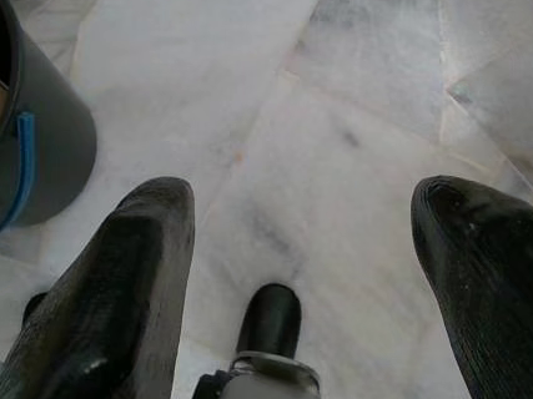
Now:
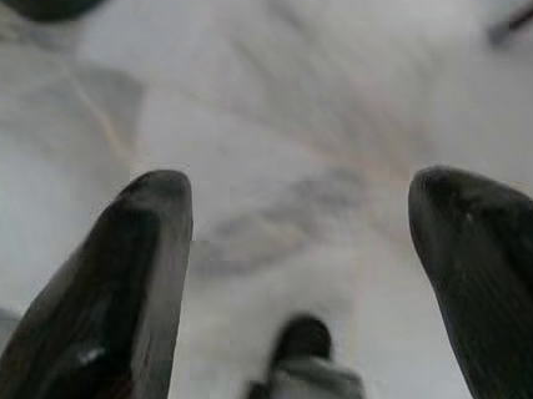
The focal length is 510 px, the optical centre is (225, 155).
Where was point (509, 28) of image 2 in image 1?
hidden
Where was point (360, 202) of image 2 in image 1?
out of view
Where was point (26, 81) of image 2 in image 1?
out of view
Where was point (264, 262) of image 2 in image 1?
out of view
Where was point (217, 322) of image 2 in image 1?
out of view
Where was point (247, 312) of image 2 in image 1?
out of view
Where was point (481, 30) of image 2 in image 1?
hidden
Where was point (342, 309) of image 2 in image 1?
out of view
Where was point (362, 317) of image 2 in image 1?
out of view
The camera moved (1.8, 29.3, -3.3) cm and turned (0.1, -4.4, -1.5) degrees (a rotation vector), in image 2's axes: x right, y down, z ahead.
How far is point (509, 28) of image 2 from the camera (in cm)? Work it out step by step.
Same point in image 1: hidden, so can't triangulate
Depth ≈ 65.3 cm
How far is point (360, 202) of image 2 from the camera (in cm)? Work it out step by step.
Same point in image 1: out of view, so can't triangulate
Depth ≈ 63.1 cm
